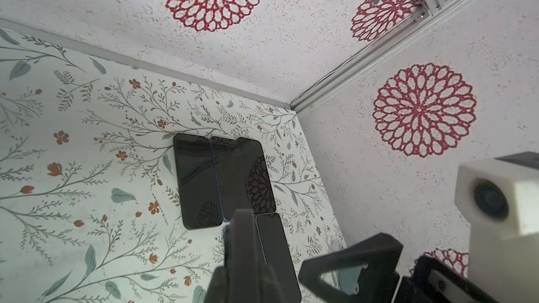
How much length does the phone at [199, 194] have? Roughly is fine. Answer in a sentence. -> Based on the photo, the length of the phone at [199, 194] is estimated at 14cm.
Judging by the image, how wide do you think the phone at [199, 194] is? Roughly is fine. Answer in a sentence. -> The real width of the phone at [199, 194] is roughly 6cm.
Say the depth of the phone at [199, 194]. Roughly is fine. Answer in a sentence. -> Relative to the camera, the phone at [199, 194] sits at a depth of 42cm.
